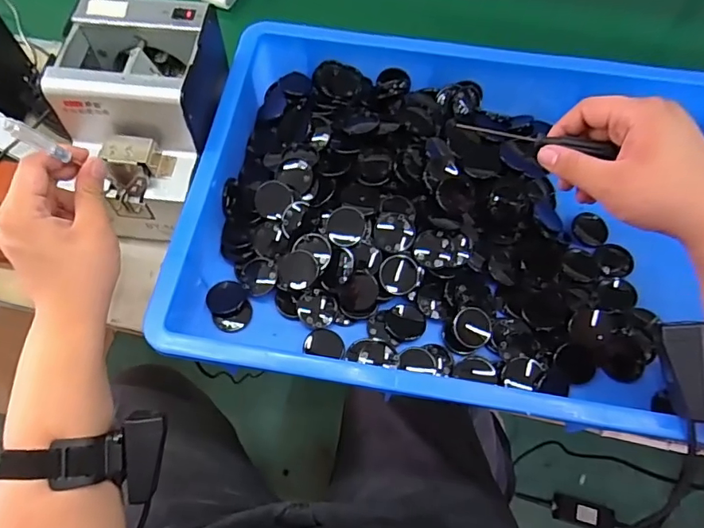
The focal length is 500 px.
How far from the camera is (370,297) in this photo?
477 millimetres

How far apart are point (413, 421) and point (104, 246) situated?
401mm

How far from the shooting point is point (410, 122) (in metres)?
0.53

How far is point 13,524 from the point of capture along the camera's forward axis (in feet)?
1.06

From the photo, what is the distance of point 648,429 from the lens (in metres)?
0.38

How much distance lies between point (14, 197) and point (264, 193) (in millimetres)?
211

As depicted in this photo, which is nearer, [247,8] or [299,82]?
[299,82]

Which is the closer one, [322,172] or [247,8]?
[322,172]

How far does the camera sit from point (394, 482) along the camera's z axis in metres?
0.55

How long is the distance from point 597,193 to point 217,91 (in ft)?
1.17

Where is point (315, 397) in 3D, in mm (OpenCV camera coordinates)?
(-84, 305, 1109)

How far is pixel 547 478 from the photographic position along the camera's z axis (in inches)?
45.40

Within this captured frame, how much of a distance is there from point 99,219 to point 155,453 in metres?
0.20

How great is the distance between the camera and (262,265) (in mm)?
504

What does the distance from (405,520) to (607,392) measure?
0.709ft

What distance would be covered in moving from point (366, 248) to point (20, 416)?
0.32m

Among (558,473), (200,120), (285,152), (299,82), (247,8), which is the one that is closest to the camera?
(200,120)

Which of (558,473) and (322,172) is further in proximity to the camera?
(558,473)

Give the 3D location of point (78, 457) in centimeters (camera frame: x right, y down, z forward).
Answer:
(-20.3, 14.4, 35.0)

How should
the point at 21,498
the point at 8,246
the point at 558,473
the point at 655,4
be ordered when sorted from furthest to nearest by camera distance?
the point at 558,473 > the point at 655,4 > the point at 8,246 > the point at 21,498

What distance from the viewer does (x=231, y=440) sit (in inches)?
26.40

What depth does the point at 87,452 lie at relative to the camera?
35.4 centimetres

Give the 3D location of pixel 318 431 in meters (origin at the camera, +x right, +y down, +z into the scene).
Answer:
(-0.076, 0.376, 1.084)
